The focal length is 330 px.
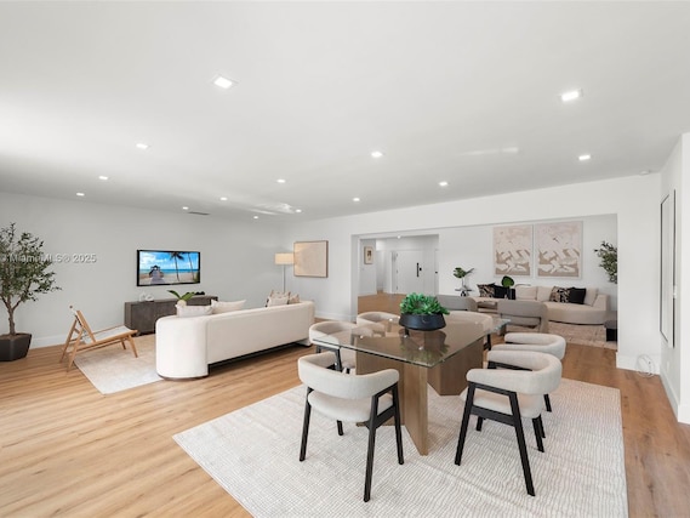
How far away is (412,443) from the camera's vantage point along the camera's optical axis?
2.52 meters

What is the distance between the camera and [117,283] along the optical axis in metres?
6.00

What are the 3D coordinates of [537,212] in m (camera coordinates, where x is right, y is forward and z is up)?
(2.84, 4.97, 0.68)

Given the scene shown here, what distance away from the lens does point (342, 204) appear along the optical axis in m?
6.11

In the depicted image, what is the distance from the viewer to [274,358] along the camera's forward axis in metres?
4.72

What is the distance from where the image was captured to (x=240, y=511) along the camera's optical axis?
1806 mm

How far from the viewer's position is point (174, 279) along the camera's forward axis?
22.5ft

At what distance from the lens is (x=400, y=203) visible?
19.7 ft

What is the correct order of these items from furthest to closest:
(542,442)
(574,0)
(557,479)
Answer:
(542,442)
(557,479)
(574,0)

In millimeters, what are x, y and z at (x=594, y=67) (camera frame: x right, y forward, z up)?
(1400, 1907, 1079)

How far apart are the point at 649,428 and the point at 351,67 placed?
3671mm

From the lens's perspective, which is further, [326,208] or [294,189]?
[326,208]

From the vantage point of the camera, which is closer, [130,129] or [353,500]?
[353,500]

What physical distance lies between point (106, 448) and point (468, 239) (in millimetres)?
9122

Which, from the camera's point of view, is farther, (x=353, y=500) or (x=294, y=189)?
(x=294, y=189)

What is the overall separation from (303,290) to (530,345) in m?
6.39

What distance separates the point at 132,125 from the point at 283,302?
3.21 meters

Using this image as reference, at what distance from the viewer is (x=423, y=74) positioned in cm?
193

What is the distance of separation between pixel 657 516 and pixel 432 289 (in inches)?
421

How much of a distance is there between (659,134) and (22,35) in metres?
4.49

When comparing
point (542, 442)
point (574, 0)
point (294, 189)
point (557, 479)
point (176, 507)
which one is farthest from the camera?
point (294, 189)

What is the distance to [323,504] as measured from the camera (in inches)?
73.6

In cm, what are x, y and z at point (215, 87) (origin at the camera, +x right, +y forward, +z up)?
(-82, 200, 107)
